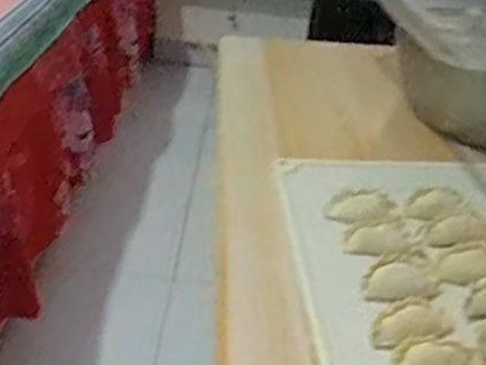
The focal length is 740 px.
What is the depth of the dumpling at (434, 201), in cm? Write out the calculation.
Opposite edges: (408, 201), (463, 200)
Real size ≈ 4.5 cm
Apparent size = √((463 − 408)² + (201 − 200)²) = 55 px
Depth = focal length × real size ÷ apparent size = 740 × 4.5 ÷ 55 = 60.5 cm
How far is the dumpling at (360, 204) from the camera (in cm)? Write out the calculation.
Opposite edges: (324, 208), (396, 204)
Real size ≈ 5.8 cm
Apparent size = √((396 − 324)² + (208 − 204)²) = 72 px
Depth = focal length × real size ÷ apparent size = 740 × 5.8 ÷ 72 = 59.6 cm
